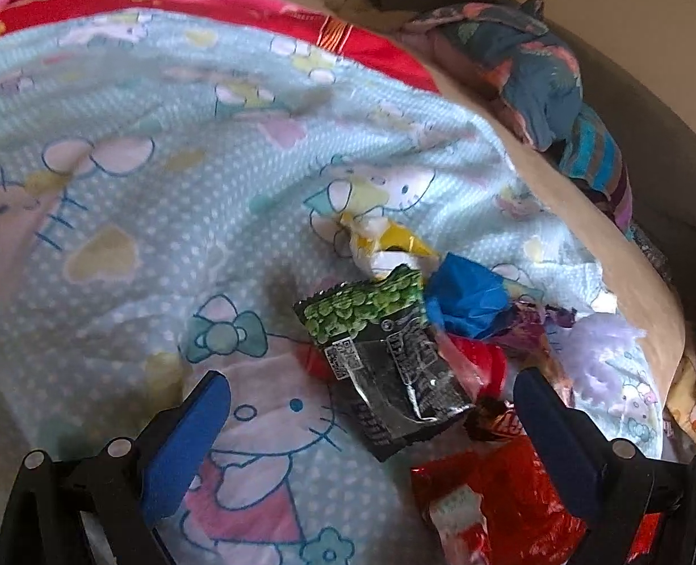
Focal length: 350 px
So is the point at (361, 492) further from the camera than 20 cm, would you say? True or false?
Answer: false
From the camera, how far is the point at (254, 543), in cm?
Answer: 8.9 cm
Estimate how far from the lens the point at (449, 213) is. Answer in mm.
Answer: 278 mm
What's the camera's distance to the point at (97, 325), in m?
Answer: 0.097 m
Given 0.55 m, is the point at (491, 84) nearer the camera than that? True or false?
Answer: false
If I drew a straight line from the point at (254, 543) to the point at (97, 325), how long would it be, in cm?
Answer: 8.9 cm
